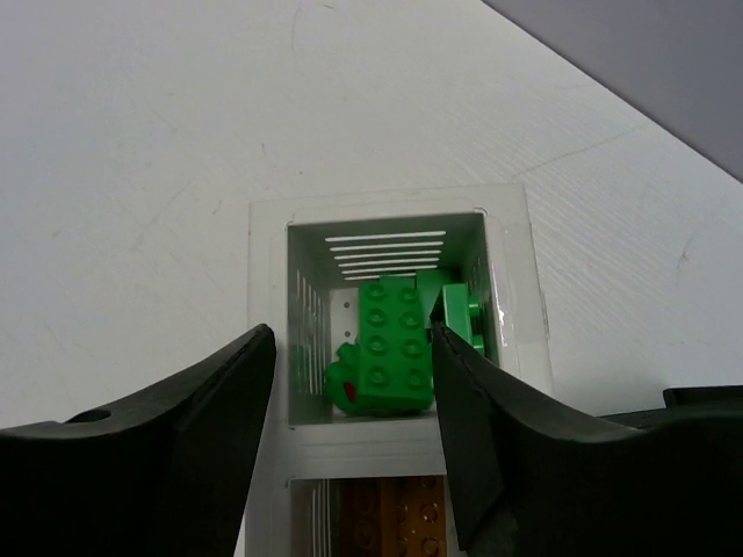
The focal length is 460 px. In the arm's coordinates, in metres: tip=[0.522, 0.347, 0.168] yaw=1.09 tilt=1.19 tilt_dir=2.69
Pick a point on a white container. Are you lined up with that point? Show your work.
White container: at (473, 231)
Going straight down, the gripper lands at: (364, 355)
Gap right in the picture: about 0.045 m
Gap up in the picture: about 0.048 m
Picture right, in the arm's axes = (cos(yaw), sin(yaw)) = (cos(1.09), sin(1.09)) = (0.462, 0.887)
Picture up, in the arm's axes = (-sin(yaw), cos(yaw)) = (-0.887, 0.462)
Move = gap right * picture right + gap up * picture up = 0.045 * (0.462, 0.887) + 0.048 * (-0.887, 0.462) = (-0.022, 0.062) m
New position = tip + move = (0.522, 0.347) + (-0.022, 0.062) = (0.500, 0.409) m
Distance to move = sqrt((-0.022)^2 + 0.062^2) = 0.066 m
Lined up (within 0.02 m)? 0.066 >= 0.02, so no
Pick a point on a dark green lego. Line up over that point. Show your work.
Dark green lego: at (396, 376)
Going straight down, the gripper lands at: (364, 355)
Gap right in the picture: about 0.014 m
Gap up in the picture: about -0.009 m
Picture right, in the arm's axes = (cos(yaw), sin(yaw)) = (cos(1.09), sin(1.09)) = (0.462, 0.887)
Picture up, in the arm's axes = (-sin(yaw), cos(yaw)) = (-0.887, 0.462)
Move = gap right * picture right + gap up * picture up = 0.014 * (0.462, 0.887) + (-0.009) * (-0.887, 0.462) = (0.014, 0.008) m
New position = tip + move = (0.522, 0.347) + (0.014, 0.008) = (0.536, 0.355) m
Distance to move = sqrt(0.014^2 + 0.008^2) = 0.016 m
Lined up to begin with (within 0.02 m)? 0.016 < 0.02, so yes
